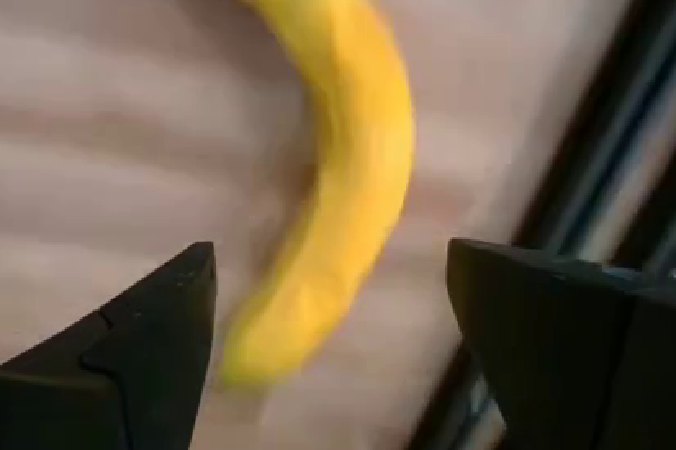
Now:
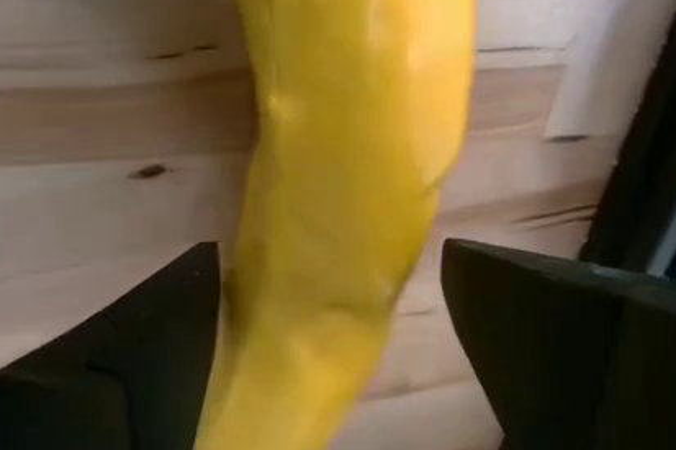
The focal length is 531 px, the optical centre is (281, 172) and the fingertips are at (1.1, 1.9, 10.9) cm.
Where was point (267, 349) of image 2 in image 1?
[291, 295]
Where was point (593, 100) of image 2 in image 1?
[497, 208]
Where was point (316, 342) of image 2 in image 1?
[315, 295]
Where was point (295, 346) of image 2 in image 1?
[302, 295]
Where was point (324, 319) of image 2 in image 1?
[322, 280]
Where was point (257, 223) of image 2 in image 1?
[300, 230]
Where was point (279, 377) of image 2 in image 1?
[293, 310]
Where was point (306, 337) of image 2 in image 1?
[310, 291]
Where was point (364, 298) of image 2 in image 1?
[343, 277]
